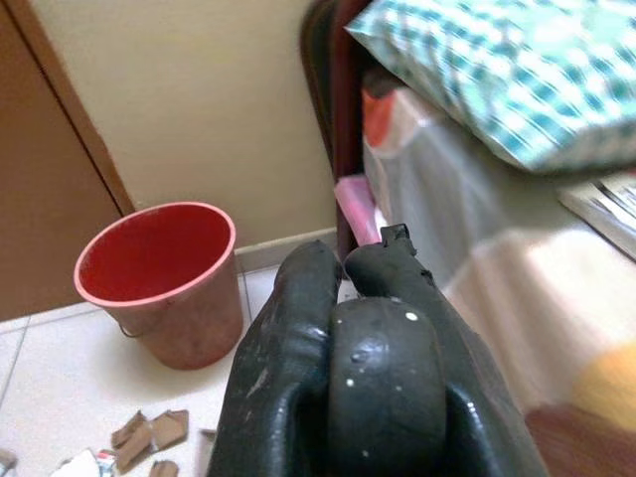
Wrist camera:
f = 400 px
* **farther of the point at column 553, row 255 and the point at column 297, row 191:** the point at column 297, row 191
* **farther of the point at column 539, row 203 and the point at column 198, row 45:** the point at column 198, row 45
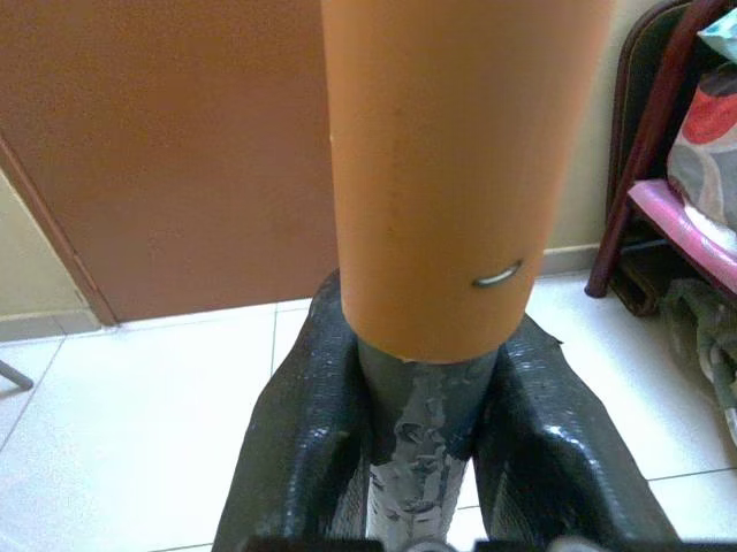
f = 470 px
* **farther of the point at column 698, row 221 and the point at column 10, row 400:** the point at column 10, row 400
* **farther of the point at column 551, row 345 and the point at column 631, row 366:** the point at column 631, row 366
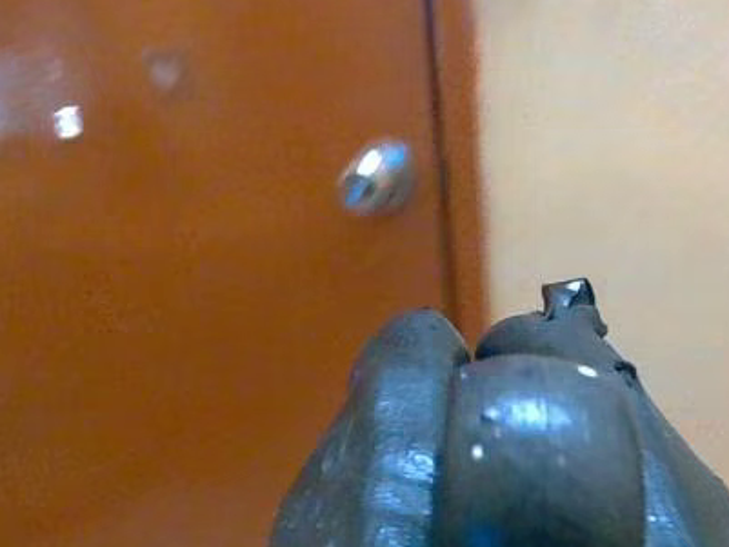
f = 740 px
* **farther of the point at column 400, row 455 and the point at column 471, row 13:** the point at column 471, row 13
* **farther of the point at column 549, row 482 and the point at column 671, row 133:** the point at column 671, row 133
